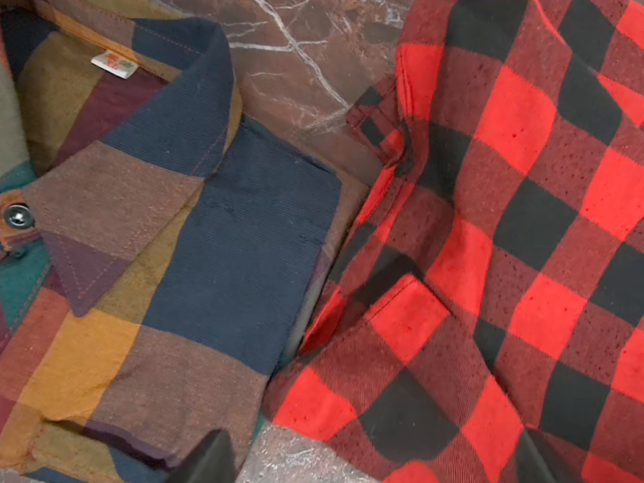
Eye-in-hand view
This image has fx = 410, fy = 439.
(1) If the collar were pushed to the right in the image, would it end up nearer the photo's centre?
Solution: yes
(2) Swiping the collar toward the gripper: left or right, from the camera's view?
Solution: right
